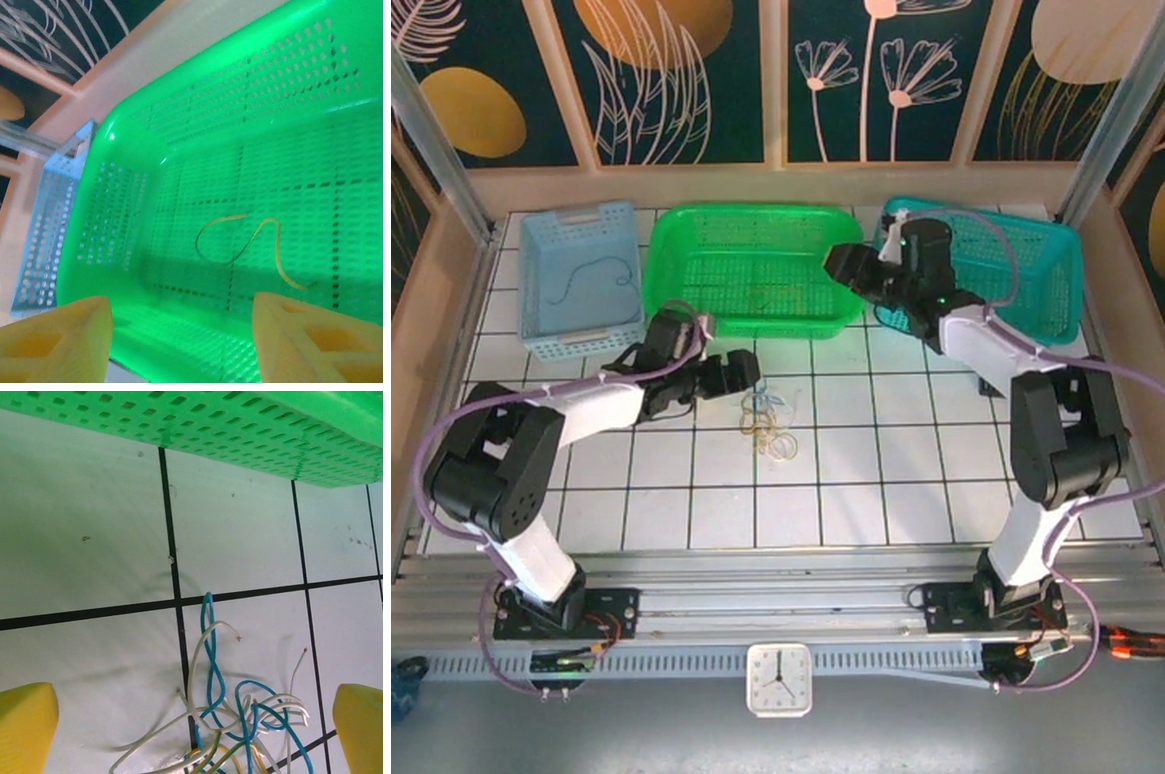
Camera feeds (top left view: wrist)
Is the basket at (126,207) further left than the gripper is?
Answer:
yes
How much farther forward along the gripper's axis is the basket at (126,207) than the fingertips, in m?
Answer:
0.300
